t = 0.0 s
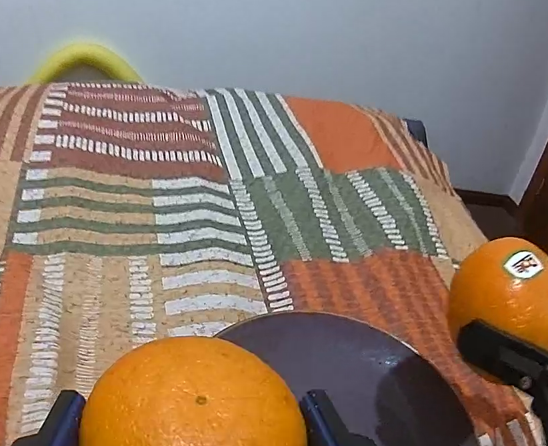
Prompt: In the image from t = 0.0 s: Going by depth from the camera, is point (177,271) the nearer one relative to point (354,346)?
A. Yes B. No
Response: B

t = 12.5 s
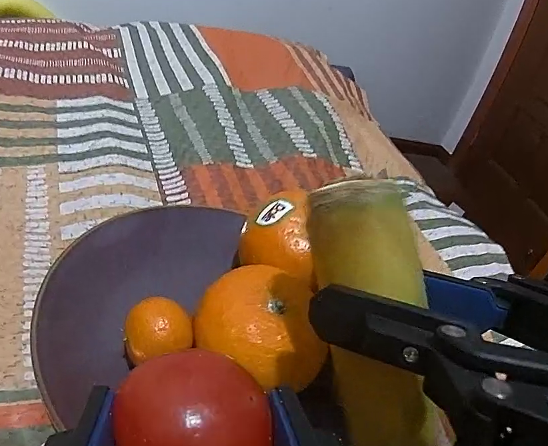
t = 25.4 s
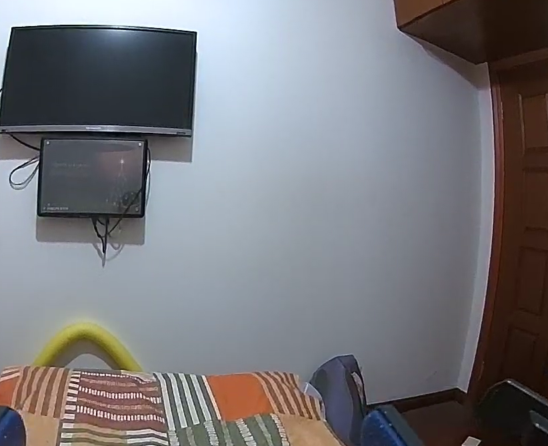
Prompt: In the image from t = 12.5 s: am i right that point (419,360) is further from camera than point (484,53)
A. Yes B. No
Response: B

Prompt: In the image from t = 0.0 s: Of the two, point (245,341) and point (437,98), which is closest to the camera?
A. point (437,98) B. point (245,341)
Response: B

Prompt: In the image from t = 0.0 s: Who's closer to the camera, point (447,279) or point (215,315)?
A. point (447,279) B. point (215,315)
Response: B

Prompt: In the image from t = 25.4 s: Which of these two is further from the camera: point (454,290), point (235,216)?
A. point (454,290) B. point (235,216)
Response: A

